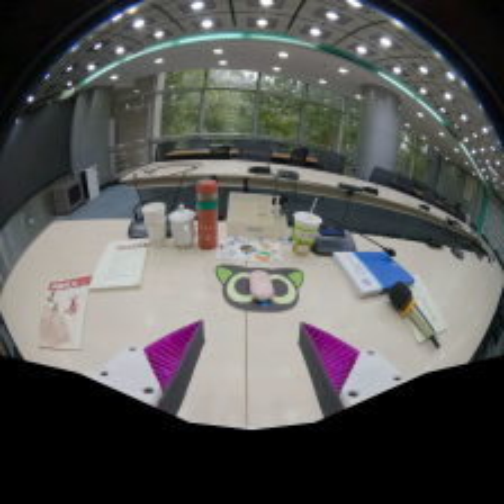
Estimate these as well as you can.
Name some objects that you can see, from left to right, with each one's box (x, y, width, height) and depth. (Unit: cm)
- white paper booklet: [90, 238, 58, 52], 52.2 cm
- white cup: [142, 202, 24, 46], 54.8 cm
- white lidded mug: [169, 205, 27, 43], 57.1 cm
- red thermos bottle: [196, 180, 22, 70], 53.5 cm
- cat face mouse pad: [216, 266, 88, 47], 52.8 cm
- sticker sheet: [218, 236, 63, 27], 66.4 cm
- beige box: [227, 191, 59, 47], 73.8 cm
- pink computer mouse: [250, 270, 24, 32], 48.5 cm
- green paper cup: [292, 212, 30, 44], 57.3 cm
- blue book: [333, 252, 81, 45], 55.8 cm
- black microphone: [389, 281, 52, 68], 42.4 cm

